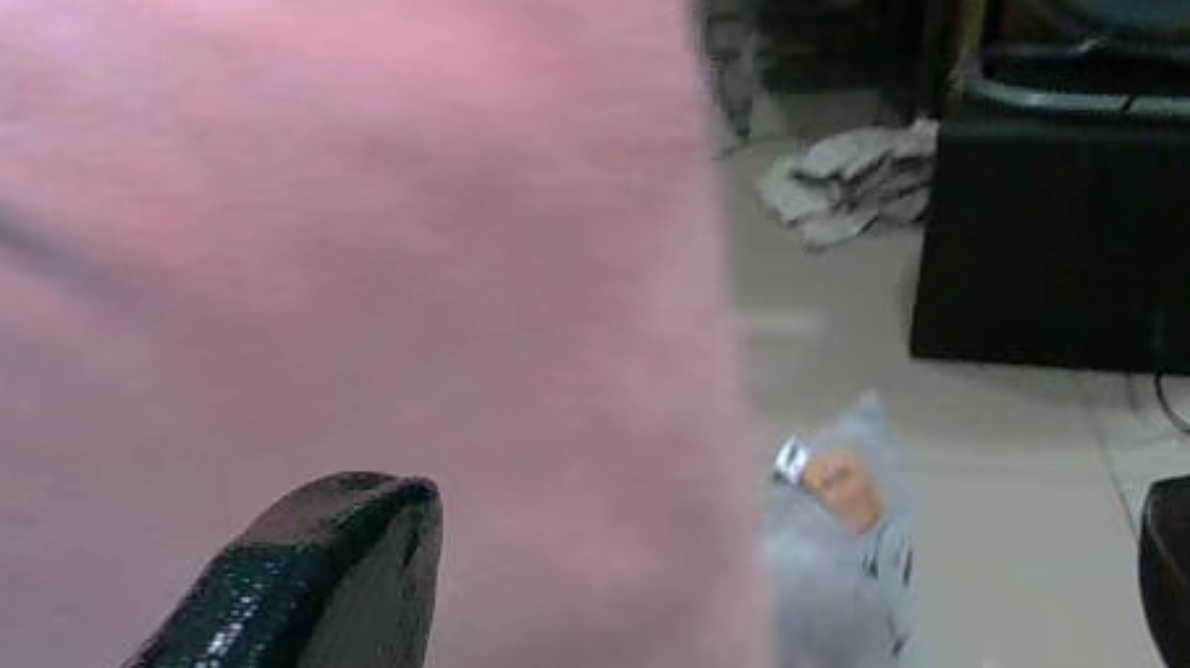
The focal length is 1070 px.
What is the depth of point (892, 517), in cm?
62.4
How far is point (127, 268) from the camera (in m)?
0.189
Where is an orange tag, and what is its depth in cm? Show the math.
Position in the image: (834, 475)
Opposite edges: (813, 456), (880, 515)
Apparent size = sqrt((880 - 813)^2 + (515 - 456)^2) = 89 px
Actual size ≈ 5.1 cm
Depth = focal length * actual size / apparent size = 1070 * 5.1 / 89 = 61.3 cm
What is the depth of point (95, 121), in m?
0.191
